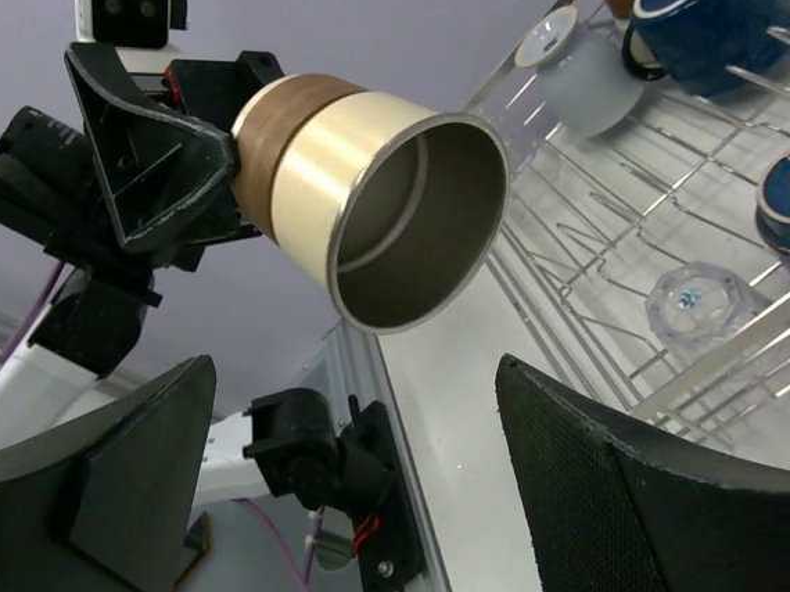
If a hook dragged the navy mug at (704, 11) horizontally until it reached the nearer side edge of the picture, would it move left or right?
right
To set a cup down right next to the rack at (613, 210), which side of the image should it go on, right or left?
right
